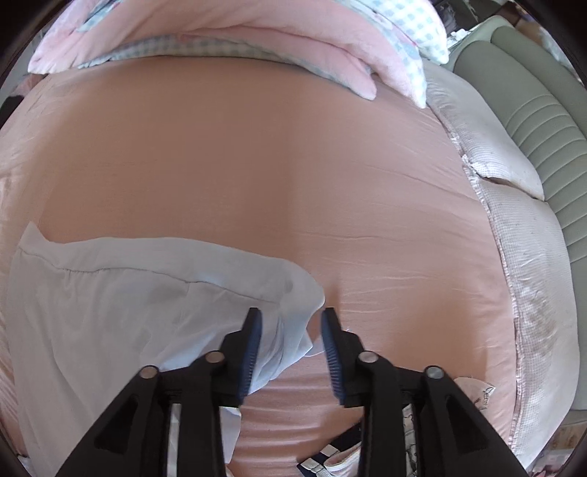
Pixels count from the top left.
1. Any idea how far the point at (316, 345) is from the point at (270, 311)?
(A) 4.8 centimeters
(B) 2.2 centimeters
A
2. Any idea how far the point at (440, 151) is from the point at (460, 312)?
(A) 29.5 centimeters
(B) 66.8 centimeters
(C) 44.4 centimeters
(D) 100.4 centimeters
A
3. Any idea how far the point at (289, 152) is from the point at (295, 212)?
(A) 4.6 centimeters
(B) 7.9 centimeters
B
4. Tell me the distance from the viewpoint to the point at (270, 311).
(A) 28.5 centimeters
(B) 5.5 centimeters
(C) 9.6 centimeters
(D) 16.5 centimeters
D
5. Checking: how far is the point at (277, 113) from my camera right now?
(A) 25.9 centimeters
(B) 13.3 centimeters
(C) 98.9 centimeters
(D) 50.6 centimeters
A
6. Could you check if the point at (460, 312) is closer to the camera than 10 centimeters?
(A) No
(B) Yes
A
